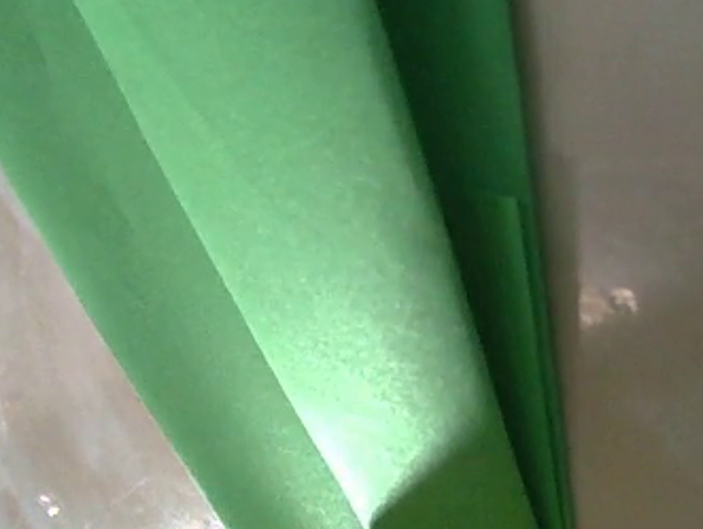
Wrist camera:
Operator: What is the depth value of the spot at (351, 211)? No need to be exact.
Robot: Its depth is about 7 centimetres.
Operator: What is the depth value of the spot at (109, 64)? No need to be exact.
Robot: Its depth is about 9 centimetres.
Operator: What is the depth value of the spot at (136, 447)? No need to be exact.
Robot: Its depth is about 13 centimetres.
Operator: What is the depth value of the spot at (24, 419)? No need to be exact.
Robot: Its depth is about 16 centimetres.
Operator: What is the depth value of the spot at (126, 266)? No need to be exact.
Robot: Its depth is about 10 centimetres.
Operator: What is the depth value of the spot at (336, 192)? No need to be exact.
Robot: Its depth is about 7 centimetres.
